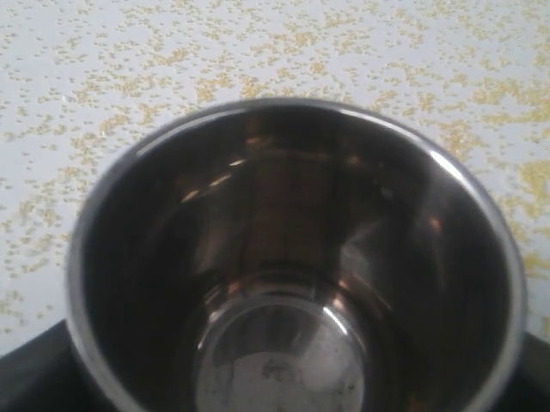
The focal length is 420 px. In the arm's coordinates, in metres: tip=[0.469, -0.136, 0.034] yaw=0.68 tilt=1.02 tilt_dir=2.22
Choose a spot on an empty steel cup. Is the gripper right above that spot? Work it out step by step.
Empty steel cup: pixel (293, 258)
Spot straight below the gripper: (277, 322)
Offset right in the picture ≈ 0.005 m
Offset up in the picture ≈ 0.015 m
Picture right, in the arm's axes = (cos(yaw), sin(yaw)) = (cos(0.68), sin(0.68)) = (0.778, 0.629)
Picture up, in the arm's axes = (-sin(yaw), cos(yaw)) = (-0.629, 0.778)
Move = offset right × picture right + offset up × picture up = 0.005 × (0.778, 0.629) + 0.015 × (-0.629, 0.778) = (-0.006, 0.015) m
Goal = tip + move = (0.469, -0.136) + (-0.006, 0.015) = (0.463, -0.121) m
Distance to move = √((-0.006)² + 0.015²) = 0.016 m
Lined up (within 0.02 m)? 0.016 < 0.02, so yes
